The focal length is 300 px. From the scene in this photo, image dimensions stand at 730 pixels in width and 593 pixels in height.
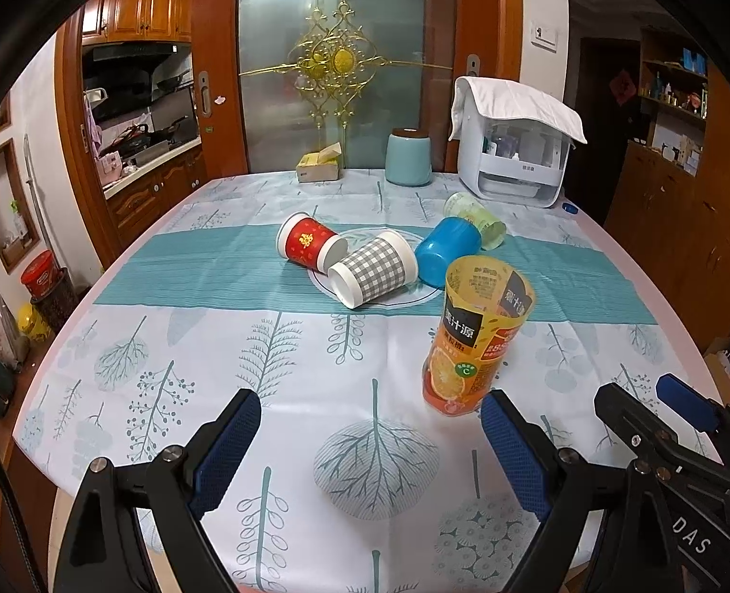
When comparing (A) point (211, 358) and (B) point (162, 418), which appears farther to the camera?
(A) point (211, 358)

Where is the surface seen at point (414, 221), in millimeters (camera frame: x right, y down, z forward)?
(90, -137, 519)

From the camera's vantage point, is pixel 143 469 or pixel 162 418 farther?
pixel 162 418

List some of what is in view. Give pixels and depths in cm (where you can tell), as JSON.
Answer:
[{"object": "red cup", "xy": [309, 241], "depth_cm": 36.3}, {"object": "blue cup", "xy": [448, 257]}, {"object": "teal runner", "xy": [202, 276], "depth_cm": 39.2}, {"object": "grey checked cup", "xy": [374, 275], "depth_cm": 31.5}, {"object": "yellow tissue box", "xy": [318, 166], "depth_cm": 66.7}, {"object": "orange juice cup", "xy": [477, 338], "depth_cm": 17.4}]

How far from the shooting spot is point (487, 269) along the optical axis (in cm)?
20.6

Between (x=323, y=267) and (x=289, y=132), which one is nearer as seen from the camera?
(x=323, y=267)

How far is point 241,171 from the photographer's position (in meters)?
0.796

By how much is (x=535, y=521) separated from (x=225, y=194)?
0.844 m

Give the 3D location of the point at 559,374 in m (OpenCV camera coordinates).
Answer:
(0.214, 0.082, 0.263)

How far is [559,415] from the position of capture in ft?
0.739

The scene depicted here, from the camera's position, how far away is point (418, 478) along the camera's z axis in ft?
0.633

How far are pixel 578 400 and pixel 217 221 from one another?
2.181 feet

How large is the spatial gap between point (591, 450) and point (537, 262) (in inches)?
12.85

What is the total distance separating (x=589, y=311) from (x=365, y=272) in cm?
33.5

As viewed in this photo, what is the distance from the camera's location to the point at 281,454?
8.16 inches

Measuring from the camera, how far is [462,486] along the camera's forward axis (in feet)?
0.609

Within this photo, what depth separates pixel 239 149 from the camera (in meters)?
0.753

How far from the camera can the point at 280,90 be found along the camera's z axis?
66.4 centimetres
